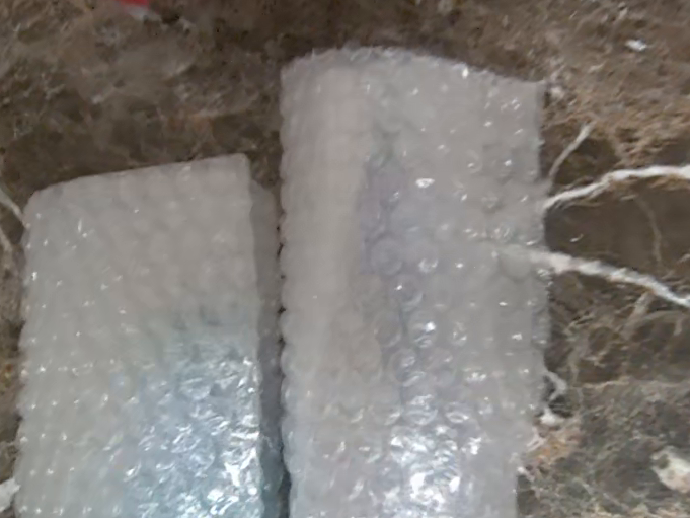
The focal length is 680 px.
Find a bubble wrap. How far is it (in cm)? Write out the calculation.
Location: (410, 321)
Endpoints: (285, 430), (530, 430)
Size in pixels = 530 - 285 = 245 px
Actual size: about 7.0 cm
Depth = focal length * actual size / size in pixels = 680 * 7.0 / 245 = 19.4 cm
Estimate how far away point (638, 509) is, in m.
0.244
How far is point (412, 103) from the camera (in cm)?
19.4
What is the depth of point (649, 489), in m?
0.244
